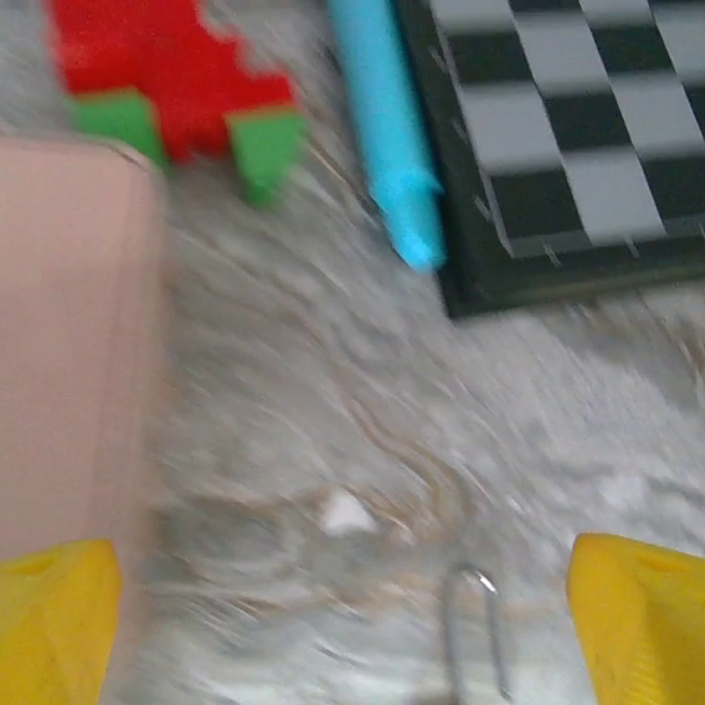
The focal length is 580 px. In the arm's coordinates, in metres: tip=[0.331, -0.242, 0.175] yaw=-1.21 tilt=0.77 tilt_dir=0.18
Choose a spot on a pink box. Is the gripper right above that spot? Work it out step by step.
Pink box: at (0, 439)
Going straight down, the gripper lands at: (279, 551)
Error right in the picture ≈ -0.083 m
Error up in the picture ≈ 0.031 m
Picture right, in the arm's axes = (cos(yaw), sin(yaw)) = (cos(-1.21), sin(-1.21)) = (0.353, -0.936)
Picture up, in the arm's axes = (-sin(yaw), cos(yaw)) = (0.936, 0.353)
Move = error right * picture right + error up * picture up = -0.083 * (0.353, -0.936) + 0.031 * (0.936, 0.353) = (0.000, 0.089) m
Goal = tip + move = (0.331, -0.242) + (0.000, 0.089) = (0.331, -0.153) m
Distance to move = sqrt(0.000^2 + 0.089^2) = 0.089 m
Lined up (within 0.02 m)? 0.089 >= 0.02, so no
